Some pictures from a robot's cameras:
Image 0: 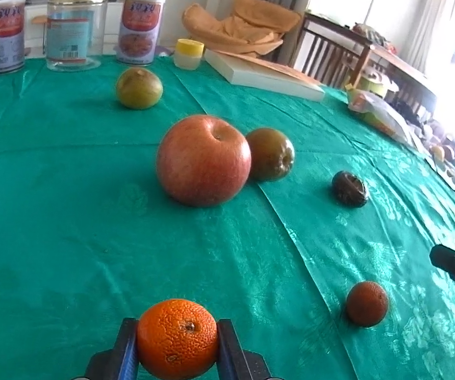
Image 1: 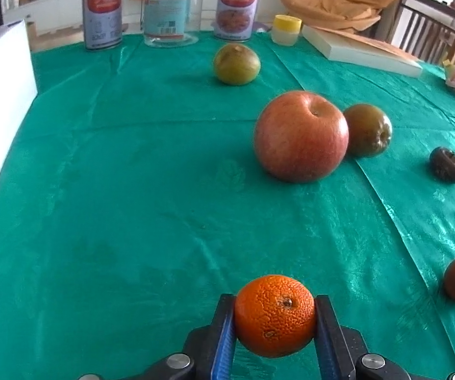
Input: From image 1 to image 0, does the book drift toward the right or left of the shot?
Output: left
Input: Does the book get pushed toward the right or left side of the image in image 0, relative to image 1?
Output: left
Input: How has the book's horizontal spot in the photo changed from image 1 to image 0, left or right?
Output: left
